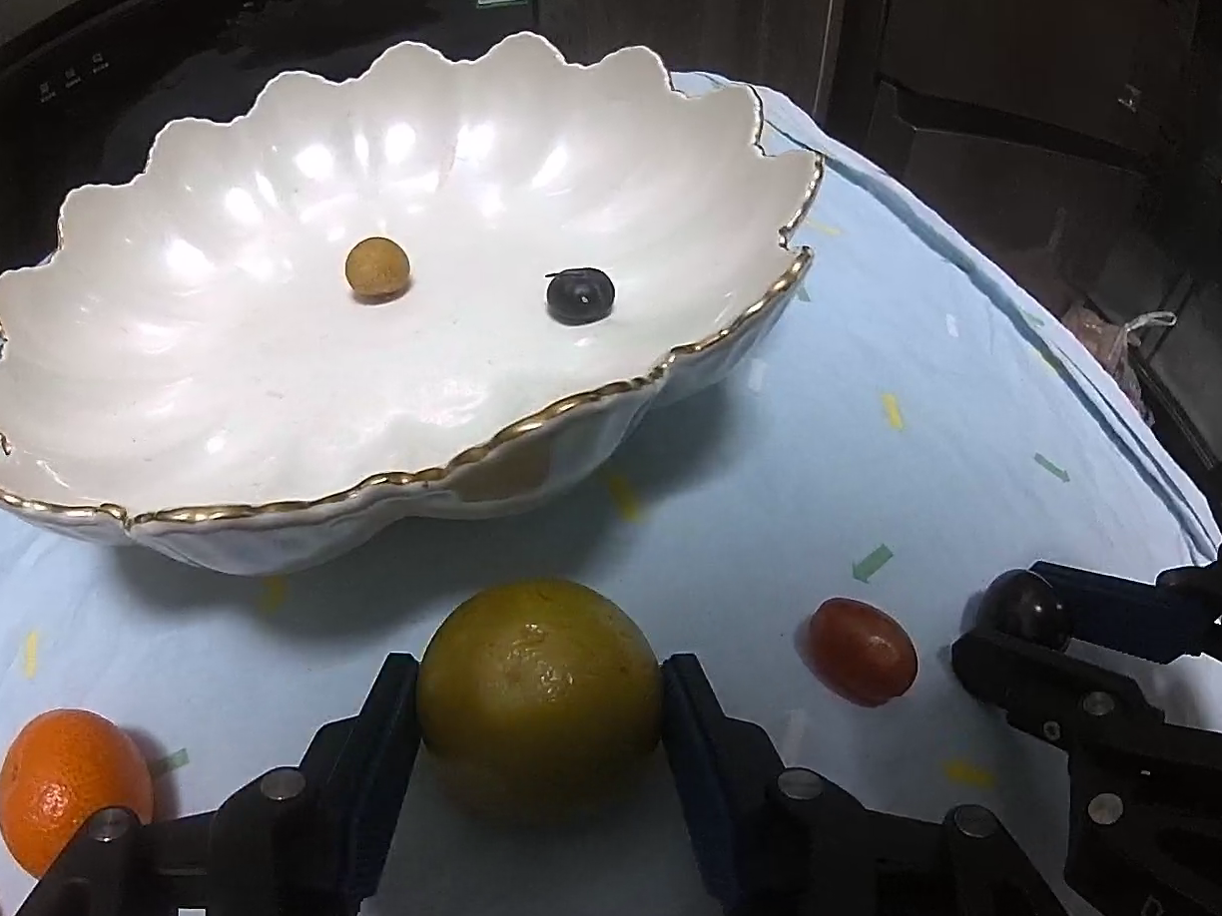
is the yellow-green fruit near (538, 679) thinner than 9 cm across
(yes/no)
yes
Need to know the nearer one: the yellow-green fruit near (538, 679) or the red cherry tomato near (855, 647).
Going with the yellow-green fruit.
The red cherry tomato near (855, 647) and the yellow-green fruit near (538, 679): distance?
7.5 cm
